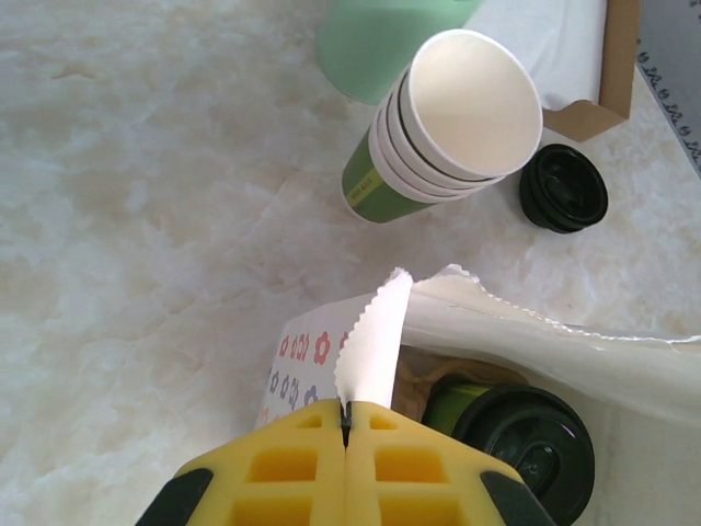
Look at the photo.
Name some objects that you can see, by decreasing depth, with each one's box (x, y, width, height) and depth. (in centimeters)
white tissue paper: [464, 0, 143, 111], 46.5 cm
brown cardboard box: [544, 0, 97, 141], 44.4 cm
black plastic lid: [520, 144, 88, 89], 43.1 cm
light green container: [317, 0, 165, 105], 33.8 cm
stacked paper cup: [342, 30, 200, 192], 29.0 cm
green cup with black lid: [422, 378, 173, 148], 24.8 cm

